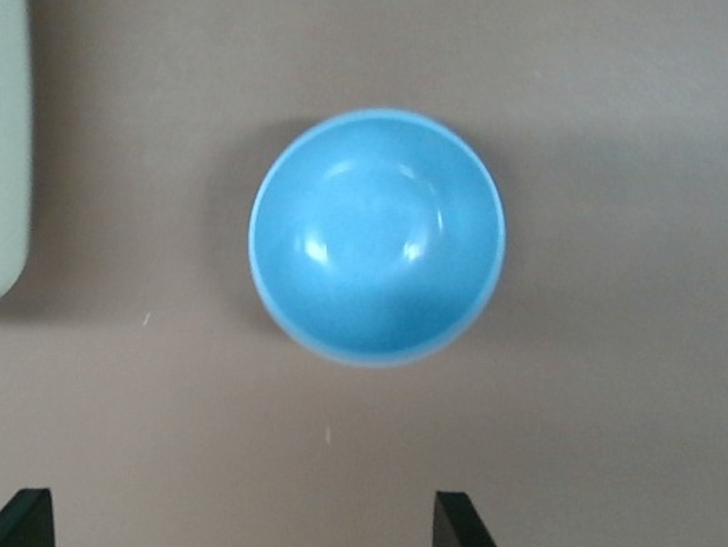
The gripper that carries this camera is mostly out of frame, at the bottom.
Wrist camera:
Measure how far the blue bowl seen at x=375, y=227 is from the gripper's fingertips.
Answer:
roughly 0.235 m
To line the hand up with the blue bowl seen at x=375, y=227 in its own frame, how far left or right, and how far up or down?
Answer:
right by 0.063 m, up by 0.077 m
